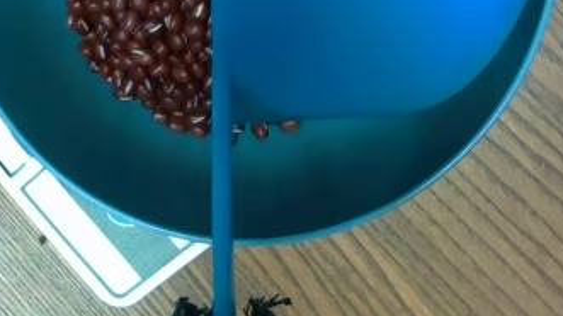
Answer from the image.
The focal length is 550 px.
**I'd like to know how much farther the surface at (262,141) is than the surface at (315,186) from where the camera is. Round it.**
roughly 0.03 m

**I'd like to know how much farther the surface at (92,22) is than the surface at (359,208) from where the camera is. Round it.**
roughly 0.03 m

**I'd like to know how much farther the surface at (485,194) is than the surface at (271,208) from where the camera is. Round it.**
roughly 0.09 m

**Now find how far the surface at (262,141) is from the surface at (492,245). Round it.**
roughly 0.13 m

**Distance from camera to the surface at (492,245): does it exceed 0.36 m?**
no

**Length of the straight line joining the surface at (271,208) and the surface at (315,186)? Round it.**
roughly 0.02 m

